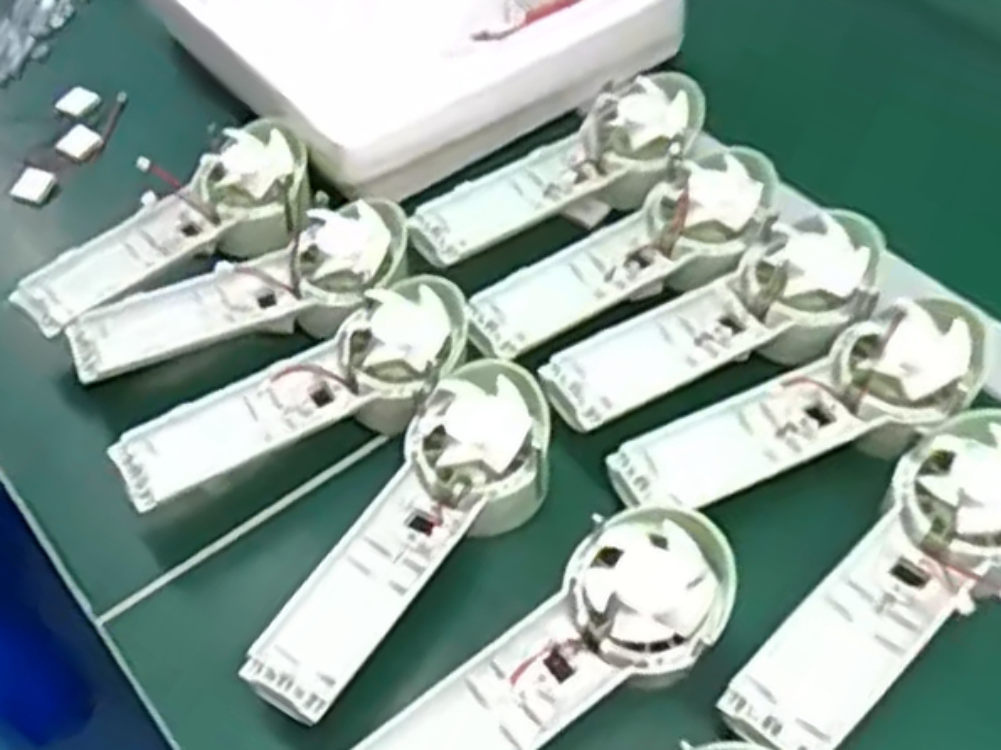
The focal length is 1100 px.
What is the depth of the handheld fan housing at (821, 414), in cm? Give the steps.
Edge pixels: (621, 503), (984, 316)
Real size ≈ 18.2 cm
Apparent size = √((984 − 621)² + (503 − 316)²) = 408 px
Distance = focal length × real size ÷ apparent size = 1100 × 18.2 ÷ 408 = 49.1 cm
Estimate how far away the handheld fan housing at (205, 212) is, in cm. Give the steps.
Edge pixels: (45, 336), (305, 147)
Real size ≈ 17.6 cm
Apparent size = √((305 − 45)² + (336 − 147)²) = 321 px
Distance = focal length × real size ÷ apparent size = 1100 × 17.6 ÷ 321 = 60.3 cm
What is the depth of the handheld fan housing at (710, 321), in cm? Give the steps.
Edge pixels: (567, 424), (884, 238)
Real size ≈ 17.5 cm
Apparent size = √((884 − 567)² + (424 − 238)²) = 368 px
Distance = focal length × real size ÷ apparent size = 1100 × 17.5 ÷ 368 = 52.3 cm
